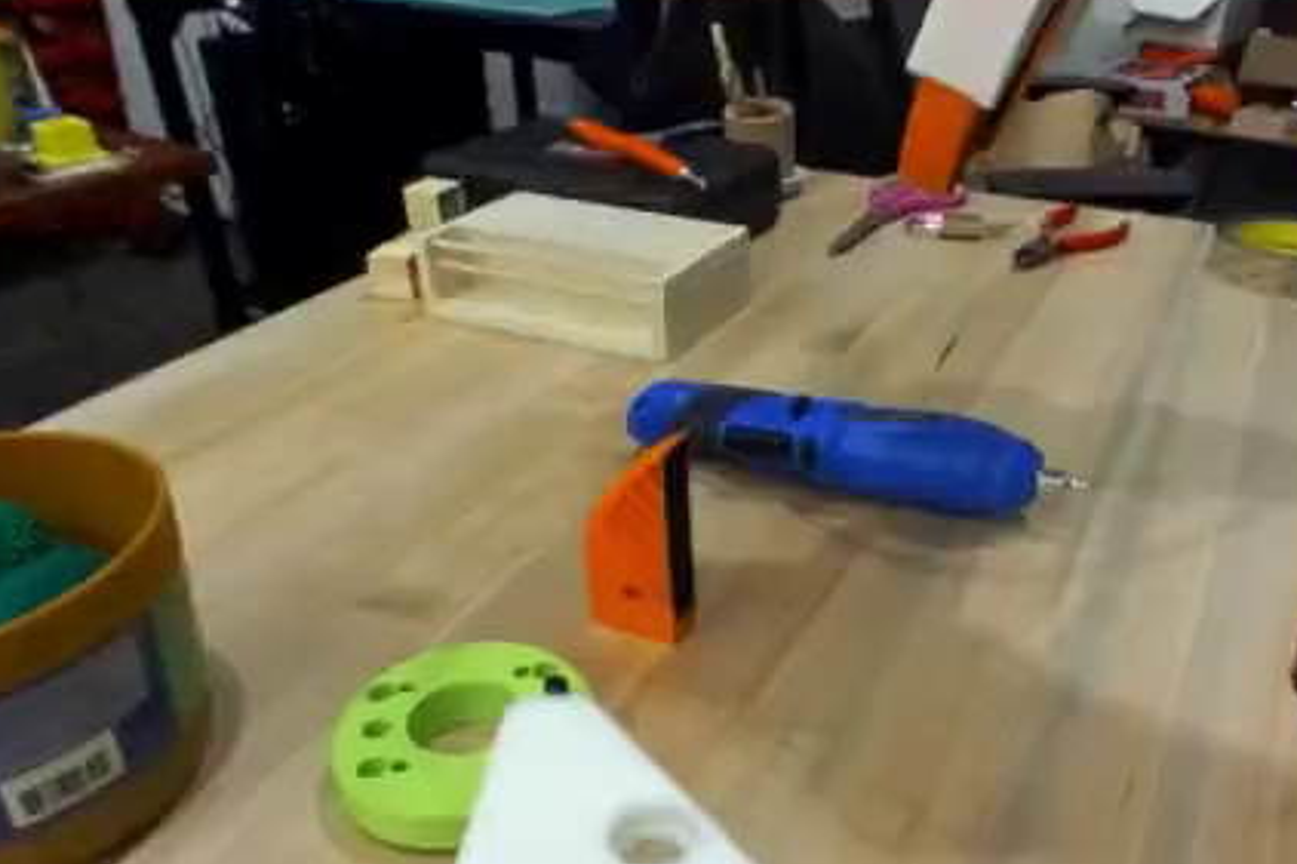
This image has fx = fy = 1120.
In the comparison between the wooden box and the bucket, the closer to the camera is the bucket.
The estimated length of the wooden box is 8 inches.
